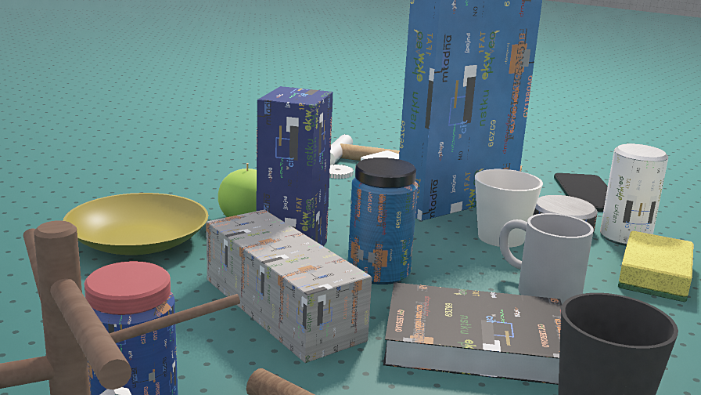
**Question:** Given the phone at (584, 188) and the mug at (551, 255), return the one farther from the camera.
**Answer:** The phone

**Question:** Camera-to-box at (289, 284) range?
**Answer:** 696 millimetres

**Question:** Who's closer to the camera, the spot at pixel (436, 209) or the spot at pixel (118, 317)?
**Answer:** The spot at pixel (118, 317)

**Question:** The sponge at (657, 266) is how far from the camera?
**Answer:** 865 millimetres

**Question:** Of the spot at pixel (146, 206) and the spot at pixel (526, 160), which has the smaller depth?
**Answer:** The spot at pixel (146, 206)

